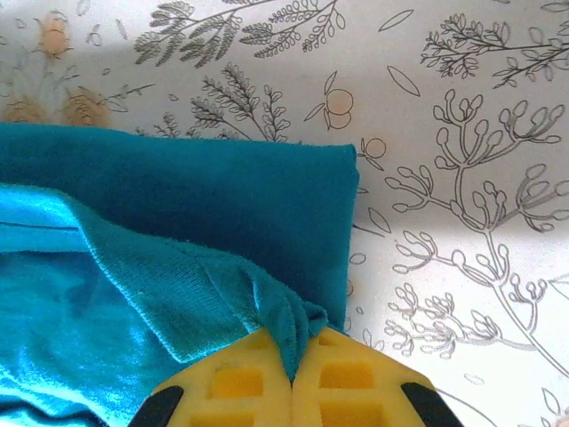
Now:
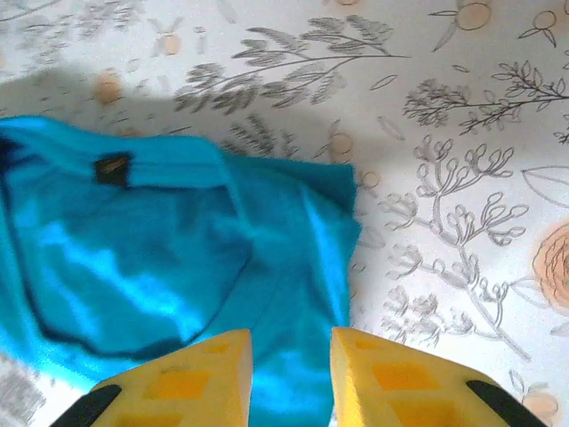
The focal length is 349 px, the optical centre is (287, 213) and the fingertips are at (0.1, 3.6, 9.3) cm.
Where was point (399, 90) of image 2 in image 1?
[417, 30]
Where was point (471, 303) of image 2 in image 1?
[499, 305]
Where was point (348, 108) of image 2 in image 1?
[348, 56]
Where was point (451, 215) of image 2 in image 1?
[477, 193]
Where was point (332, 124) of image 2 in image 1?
[329, 77]
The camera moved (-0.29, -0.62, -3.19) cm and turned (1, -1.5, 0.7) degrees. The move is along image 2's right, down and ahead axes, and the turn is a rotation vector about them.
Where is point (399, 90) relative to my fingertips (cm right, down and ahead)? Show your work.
In image 1: (417, 30)
Lens distortion: small
With the camera's turn undone = (417, 30) rotated by (-1, 1.5, -0.7) degrees = (424, 34)
Shift in y = 34 - 90 = -56 px
Pixels from centre = 34 - 213 = -179 px
Depth = (focal length · move down - pixels from centre · move ahead) / shift = (349 · (-0.62) - (-179) · (-3.19)) / (-56) = (-216.38 - 571.01) / (-56) = -787.39 / (-56) = 14.1 cm
Right of the camera = (x - centre x) · depth / focal length = (399 - 287) · 14.1 / 349 = 4.5 cm
Down from the camera = (y - centre y) · depth / focal length = (90 - 213) · 14.1 / 349 = -5.0 cm
Offset = (right, down, depth) - fingertips = (4.5, -5.0, 14.1) - (0.1, 3.6, 9.3) = (4.4, -8.6, 4.8) cm
Would closing now pinch that exact spot? no
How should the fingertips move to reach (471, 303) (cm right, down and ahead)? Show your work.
In image 1: (499, 305)
Lens distortion: small
With the camera's turn undone = (499, 305) rotated by (-1, 1.5, -0.7) degrees = (514, 310)
Shift in x = 514 - 471 = 43 px
Pixels from centre = 514 - 287 = 227 px
Depth = (focal length · move right - pixels from centre · move ahead) / shift = (349 · (-0.29) - 227 · (-3.19)) / 43 = (-101.21 - (-724.13)) / 43 = 622.92 / 43 = 14.5 cm
Right of the camera ≈ 7.8 cm
Down from the camera ≈ 3.8 cm
Offset = (right, down, depth) - fingertips = (7.8, 3.8, 14.5) - (0.1, 3.6, 9.3) = (7.7, 0.2, 5.2) cm
Would closing now pinch that exact spot? no
